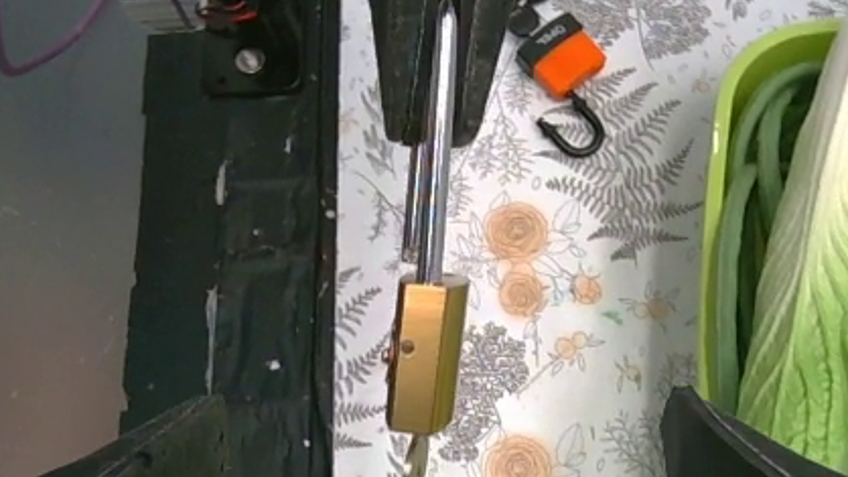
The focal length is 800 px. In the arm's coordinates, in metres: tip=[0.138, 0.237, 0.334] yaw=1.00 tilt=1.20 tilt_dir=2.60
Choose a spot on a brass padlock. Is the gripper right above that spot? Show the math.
Brass padlock: pixel (422, 354)
Spot straight below the gripper: (445, 413)
Offset right in the picture: about -0.002 m
Offset up in the picture: about 0.007 m
Picture right, in the arm's axes = (cos(yaw), sin(yaw)) = (cos(1.00), sin(1.00)) = (0.540, 0.841)
Picture up, in the arm's axes = (-sin(yaw), cos(yaw)) = (-0.841, 0.540)
Move = offset right * picture right + offset up * picture up = -0.002 * (0.540, 0.841) + 0.007 * (-0.841, 0.540) = (-0.007, 0.002) m
Target = tip + move = (0.138, 0.237) + (-0.007, 0.002) = (0.131, 0.239) m
Length of the move = sqrt((-0.007)^2 + 0.002^2) = 0.007 m
Lined up (within 0.02 m)? 0.007 < 0.02, so yes
